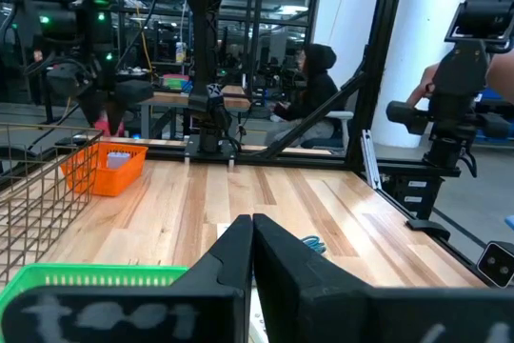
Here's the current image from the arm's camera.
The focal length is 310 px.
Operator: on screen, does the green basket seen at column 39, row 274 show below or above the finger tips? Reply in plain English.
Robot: The green basket seen at column 39, row 274 appears below the finger tips in the photo.
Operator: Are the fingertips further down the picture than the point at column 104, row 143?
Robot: Yes.
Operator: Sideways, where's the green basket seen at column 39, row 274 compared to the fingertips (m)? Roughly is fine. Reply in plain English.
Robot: 0.18 m left, roughly.
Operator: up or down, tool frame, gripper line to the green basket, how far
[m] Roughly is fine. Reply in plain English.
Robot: Should be 0.12 m down.
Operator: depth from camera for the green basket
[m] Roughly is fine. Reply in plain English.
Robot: It's roughly 0.28 m from the lens.
